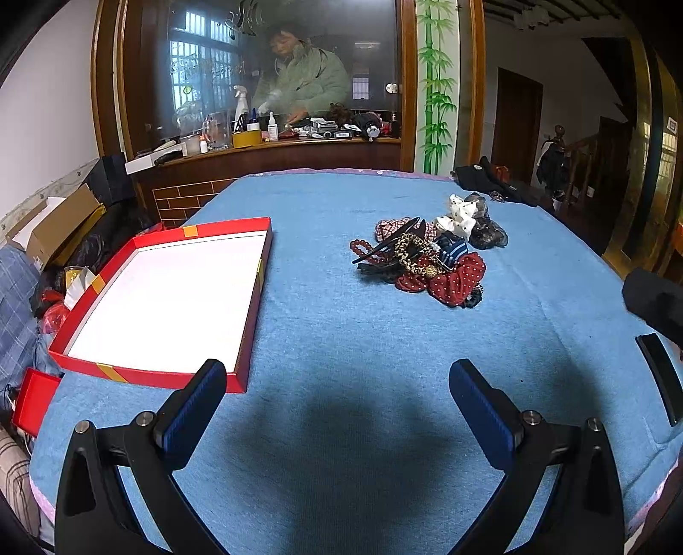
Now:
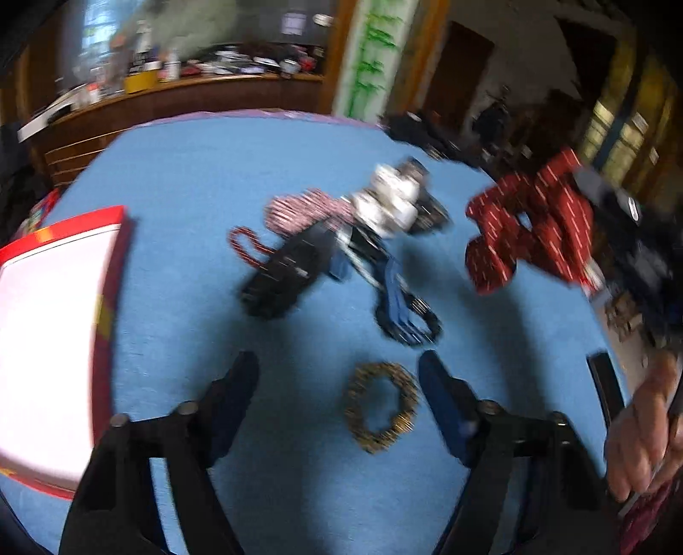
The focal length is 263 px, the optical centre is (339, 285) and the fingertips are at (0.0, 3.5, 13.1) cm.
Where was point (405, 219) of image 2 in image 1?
[469, 226]
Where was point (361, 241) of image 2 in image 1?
[443, 245]
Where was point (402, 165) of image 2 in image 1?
[466, 197]
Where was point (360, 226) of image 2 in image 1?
[442, 234]
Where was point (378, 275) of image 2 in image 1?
[455, 264]
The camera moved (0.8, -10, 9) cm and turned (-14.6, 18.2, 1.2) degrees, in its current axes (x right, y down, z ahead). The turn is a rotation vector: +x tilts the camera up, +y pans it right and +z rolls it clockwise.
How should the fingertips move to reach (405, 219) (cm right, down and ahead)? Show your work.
Same point in image 1: (469, 226)
Lens distortion: too large to triangulate
Depth by eye: about 23.3 cm
Right of the camera: about 6.1 cm
Down from the camera: about -6.1 cm
From the fingertips = (right, down, depth) - fingertips = (6.1, -6.1, 23.3) - (0.0, 3.5, 13.1) = (6.1, -9.6, 10.2) cm
Between the fingers? no
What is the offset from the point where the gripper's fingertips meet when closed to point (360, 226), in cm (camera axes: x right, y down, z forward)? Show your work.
Same point in image 1: (442, 234)
Lens distortion: small
With the camera's turn undone = (442, 234) rotated by (14.6, -18.2, -1.2) degrees = (356, 164)
Parallax in y = 164 - 226 = -62 px
Pixels from centre = 164 - 285 = -121 px
Depth = (focal length * move down - pixels from centre * move ahead) / parallax = (263 * (-10) - (-121) * 9) / (-62) = (-2630 - (-1089)) / (-62) = -1541 / (-62) = 24.9 cm
Right of the camera: about 2.1 cm
Down from the camera: about -5.7 cm
From the fingertips = (right, down, depth) - fingertips = (2.1, -5.7, 24.9) - (0.0, 3.5, 13.1) = (2.1, -9.2, 11.8) cm
Between the fingers? no
